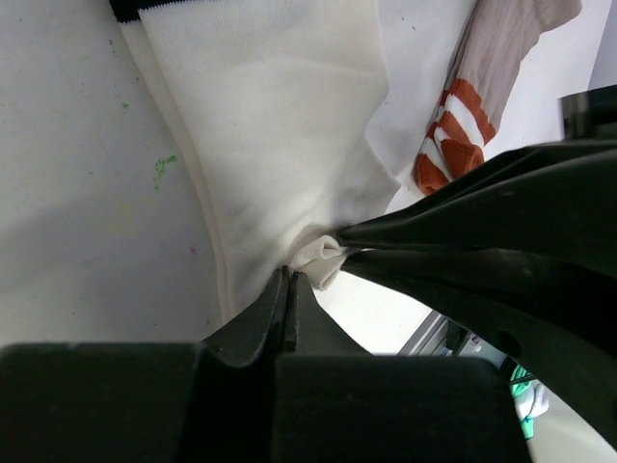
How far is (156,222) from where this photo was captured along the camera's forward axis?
0.11m

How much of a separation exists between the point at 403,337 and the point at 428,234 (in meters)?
0.19

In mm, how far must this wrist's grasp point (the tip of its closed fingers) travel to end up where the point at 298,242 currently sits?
15

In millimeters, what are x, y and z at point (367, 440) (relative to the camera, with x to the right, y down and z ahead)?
(5, 16, 29)

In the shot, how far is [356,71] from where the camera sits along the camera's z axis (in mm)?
142

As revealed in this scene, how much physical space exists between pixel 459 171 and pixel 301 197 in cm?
10.8

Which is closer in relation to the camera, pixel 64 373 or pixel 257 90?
pixel 64 373

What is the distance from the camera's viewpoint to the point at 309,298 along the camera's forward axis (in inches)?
4.40

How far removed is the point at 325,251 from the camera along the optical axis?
154 millimetres

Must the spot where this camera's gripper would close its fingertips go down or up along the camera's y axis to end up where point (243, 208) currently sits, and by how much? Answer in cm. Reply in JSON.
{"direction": "up", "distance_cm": 2.6}

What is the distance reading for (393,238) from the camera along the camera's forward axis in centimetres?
12.6

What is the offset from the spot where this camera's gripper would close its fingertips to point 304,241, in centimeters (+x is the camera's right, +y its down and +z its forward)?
(0.5, -1.5, 0.3)

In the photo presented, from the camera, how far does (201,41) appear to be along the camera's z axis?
9.9cm

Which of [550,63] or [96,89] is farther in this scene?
[550,63]

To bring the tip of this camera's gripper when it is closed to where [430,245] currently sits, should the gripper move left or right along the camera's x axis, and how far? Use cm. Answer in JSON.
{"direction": "right", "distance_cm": 4.3}

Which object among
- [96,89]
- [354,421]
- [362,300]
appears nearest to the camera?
[354,421]

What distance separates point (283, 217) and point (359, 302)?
3.68 inches

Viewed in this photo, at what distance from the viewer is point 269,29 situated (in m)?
0.11

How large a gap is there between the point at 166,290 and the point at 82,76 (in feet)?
0.21

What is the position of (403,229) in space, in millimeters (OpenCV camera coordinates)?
(31, -2, 122)

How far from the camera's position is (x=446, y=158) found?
0.679 feet

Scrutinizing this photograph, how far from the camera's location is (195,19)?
96 millimetres

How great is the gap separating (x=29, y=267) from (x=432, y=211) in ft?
0.35

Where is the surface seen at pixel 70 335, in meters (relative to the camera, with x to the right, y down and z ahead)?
(-0.064, 0.027, 0.101)

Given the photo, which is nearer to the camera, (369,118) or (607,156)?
(607,156)

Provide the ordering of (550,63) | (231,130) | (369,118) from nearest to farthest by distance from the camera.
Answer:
(231,130) < (369,118) < (550,63)

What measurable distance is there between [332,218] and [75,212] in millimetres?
97
